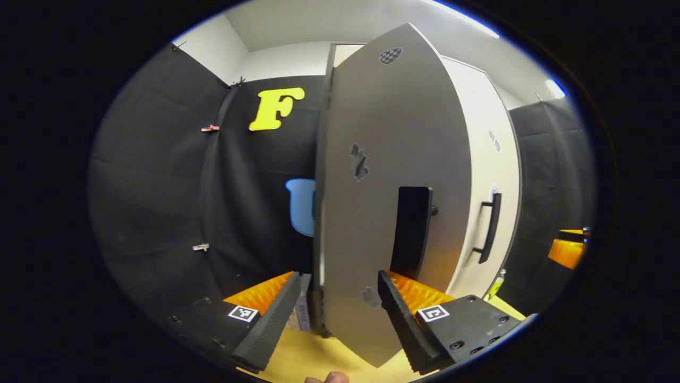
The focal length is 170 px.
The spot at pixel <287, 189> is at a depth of 81.7 cm.
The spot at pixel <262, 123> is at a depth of 77.5 cm.
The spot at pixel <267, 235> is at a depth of 79.7 cm.
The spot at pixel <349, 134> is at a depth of 27.7 cm.
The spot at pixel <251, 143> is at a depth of 77.4 cm.
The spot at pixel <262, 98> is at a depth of 76.3 cm.
